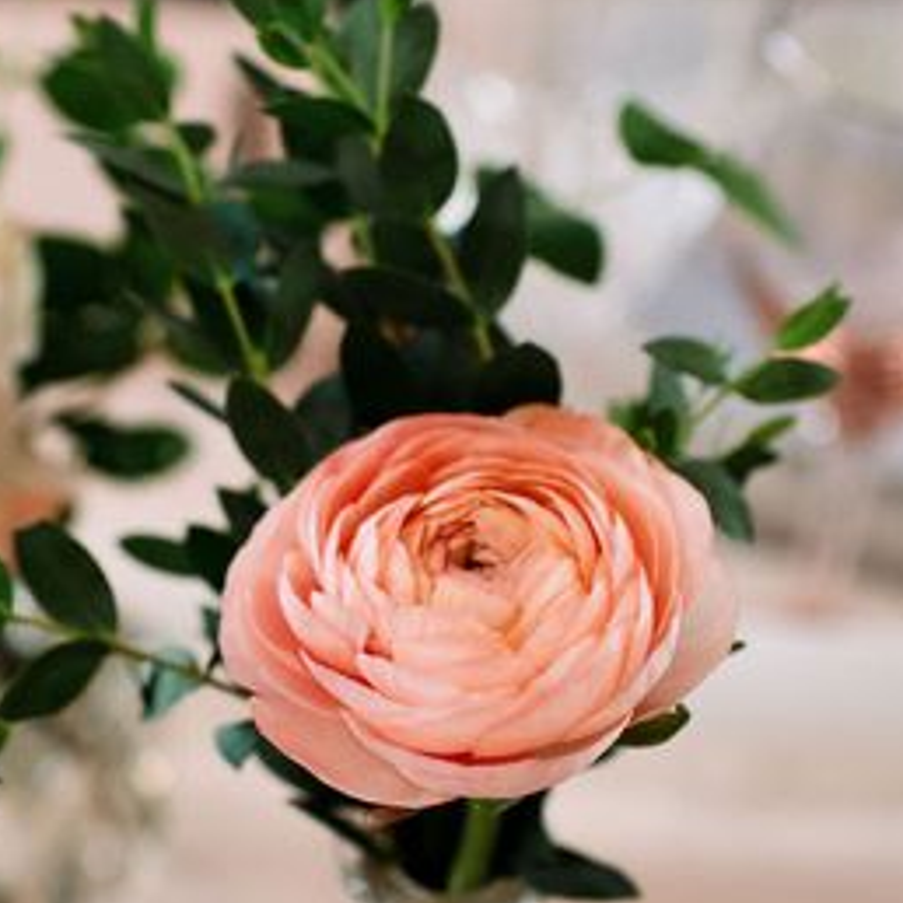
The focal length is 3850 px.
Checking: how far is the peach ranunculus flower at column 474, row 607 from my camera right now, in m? The depth is 0.543m.
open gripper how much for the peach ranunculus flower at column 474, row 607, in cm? roughly 7.1cm
